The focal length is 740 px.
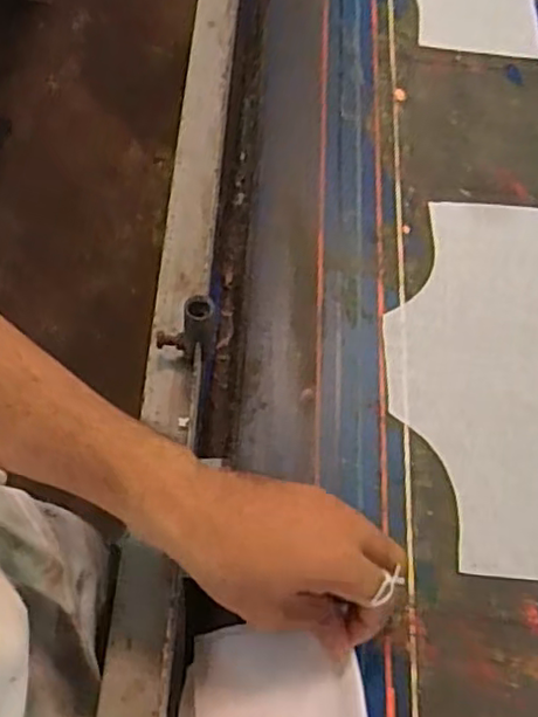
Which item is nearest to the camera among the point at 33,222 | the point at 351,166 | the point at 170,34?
the point at 351,166

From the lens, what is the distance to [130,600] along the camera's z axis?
1.526 feet

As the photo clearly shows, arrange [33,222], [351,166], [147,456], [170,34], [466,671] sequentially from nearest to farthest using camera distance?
1. [147,456]
2. [466,671]
3. [351,166]
4. [33,222]
5. [170,34]

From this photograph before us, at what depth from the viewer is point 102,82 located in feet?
6.549

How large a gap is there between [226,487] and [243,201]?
371 millimetres

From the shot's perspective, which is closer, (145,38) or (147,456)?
(147,456)

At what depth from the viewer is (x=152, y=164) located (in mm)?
1768

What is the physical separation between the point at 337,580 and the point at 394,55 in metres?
0.510

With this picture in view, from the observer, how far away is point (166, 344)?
0.537 metres

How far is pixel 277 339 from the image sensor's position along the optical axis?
1.824 ft

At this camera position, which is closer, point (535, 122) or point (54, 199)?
point (535, 122)

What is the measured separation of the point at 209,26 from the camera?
0.709 metres

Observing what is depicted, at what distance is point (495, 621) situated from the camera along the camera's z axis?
46.8 cm

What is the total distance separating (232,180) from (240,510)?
1.310 feet

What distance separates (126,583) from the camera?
0.470 m

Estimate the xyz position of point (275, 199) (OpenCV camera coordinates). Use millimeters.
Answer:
(4, -132, 623)

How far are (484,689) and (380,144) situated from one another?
16.84 inches

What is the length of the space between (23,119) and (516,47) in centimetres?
127.7

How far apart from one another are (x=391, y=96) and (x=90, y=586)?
50.5 cm

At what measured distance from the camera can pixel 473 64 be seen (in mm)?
706

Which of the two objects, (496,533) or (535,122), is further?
(535,122)

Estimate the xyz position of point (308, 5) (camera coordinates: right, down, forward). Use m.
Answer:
(0.037, -0.351, 0.753)

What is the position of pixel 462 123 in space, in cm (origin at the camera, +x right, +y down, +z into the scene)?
(16.6, -20.3, 66.5)
